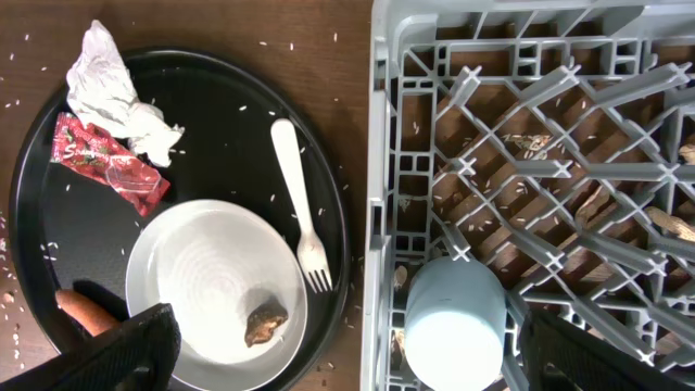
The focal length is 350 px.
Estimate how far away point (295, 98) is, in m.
0.321
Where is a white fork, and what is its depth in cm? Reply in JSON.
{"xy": [310, 249], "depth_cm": 31.3}
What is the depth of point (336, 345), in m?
0.333
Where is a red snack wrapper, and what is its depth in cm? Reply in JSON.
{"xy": [88, 151], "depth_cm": 34.8}
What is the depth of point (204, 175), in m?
0.340
